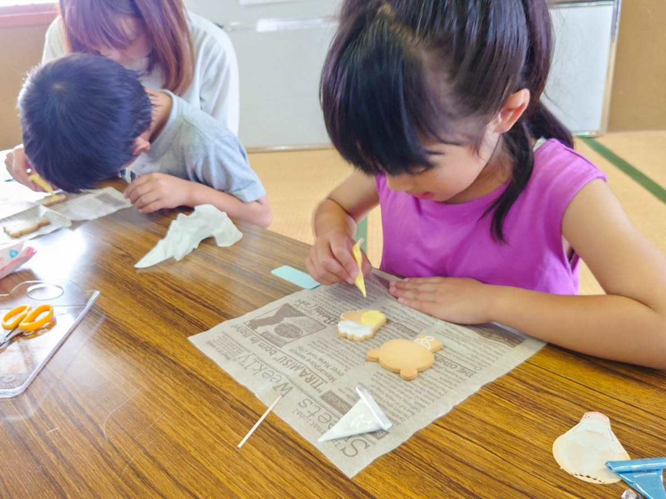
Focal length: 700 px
what is distance of the bear-shaped cookie at 406,355 to the camera
Give it in cm. Round it. Number only.
63
The yellow piping bag at 360,266 is how far from the camera? Give it in cm. Round it. Number only.
76
Which of these two is further from the camera: the toothpick, the cookie with white icing at 360,324?
cookie with white icing
What's the z-distance of point 513,226 from the camera? Give it in cm. Round it. Number only.
81
Which one is less deep in the scene, point 37,328 or point 468,228?
point 37,328
